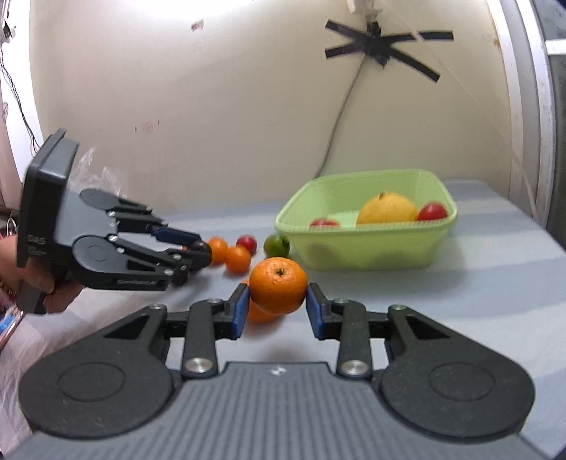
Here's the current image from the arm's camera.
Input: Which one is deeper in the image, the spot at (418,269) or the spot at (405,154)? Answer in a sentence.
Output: It's the spot at (405,154).
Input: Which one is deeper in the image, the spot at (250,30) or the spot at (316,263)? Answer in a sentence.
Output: It's the spot at (250,30).
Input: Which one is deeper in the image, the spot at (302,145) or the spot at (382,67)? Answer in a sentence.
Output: It's the spot at (302,145).
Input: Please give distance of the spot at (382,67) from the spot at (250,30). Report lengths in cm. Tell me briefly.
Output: 24.6 centimetres or so.
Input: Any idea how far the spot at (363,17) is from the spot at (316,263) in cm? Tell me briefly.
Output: Approximately 41.2 centimetres.
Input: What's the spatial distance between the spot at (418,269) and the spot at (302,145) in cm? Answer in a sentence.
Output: It's about 32.5 centimetres.
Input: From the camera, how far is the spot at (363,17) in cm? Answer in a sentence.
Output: The spot at (363,17) sits about 32.3 centimetres away.
